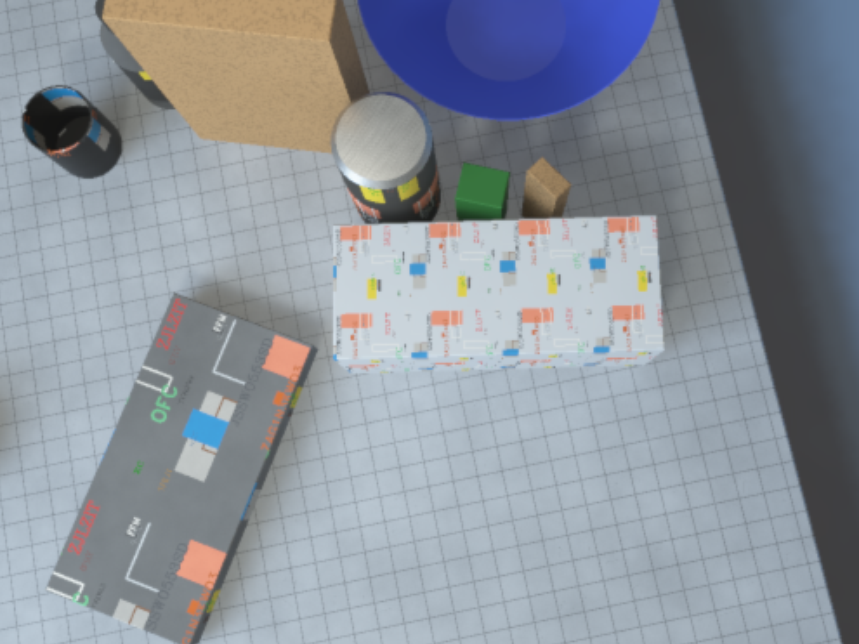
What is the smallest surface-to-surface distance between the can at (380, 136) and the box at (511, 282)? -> 1.0 centimetres
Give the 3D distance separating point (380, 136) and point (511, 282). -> 12.8 centimetres
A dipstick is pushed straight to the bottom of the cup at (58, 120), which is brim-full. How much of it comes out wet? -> 5.1 centimetres
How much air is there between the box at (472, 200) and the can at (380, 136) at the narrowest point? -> 1.9 centimetres
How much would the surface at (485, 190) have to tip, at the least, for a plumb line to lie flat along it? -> 90°
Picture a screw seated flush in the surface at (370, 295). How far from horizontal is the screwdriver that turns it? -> 90°
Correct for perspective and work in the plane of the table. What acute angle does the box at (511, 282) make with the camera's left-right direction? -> 1°
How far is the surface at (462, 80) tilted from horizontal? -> 48°
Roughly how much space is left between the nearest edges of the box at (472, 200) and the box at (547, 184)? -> 1.1 centimetres
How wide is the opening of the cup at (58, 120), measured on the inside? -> 4.9 centimetres
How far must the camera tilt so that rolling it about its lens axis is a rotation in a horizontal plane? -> 11°
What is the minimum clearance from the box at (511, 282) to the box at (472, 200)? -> 0.5 centimetres
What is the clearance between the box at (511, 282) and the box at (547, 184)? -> 0.6 centimetres
